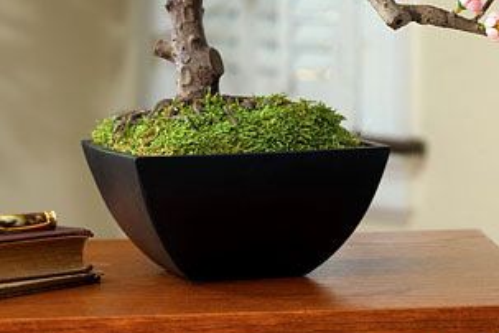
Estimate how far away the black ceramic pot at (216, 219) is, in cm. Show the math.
Edge pixels: (82, 148), (390, 156)
Actual size ≈ 22.8 cm
Size in pixels = √((390 − 82)² + (156 − 148)²) = 308 px
Focal length ≈ 2310 px
Distance = focal length × actual size / size in pixels = 2310 × 22.8 / 308 = 171.0 cm
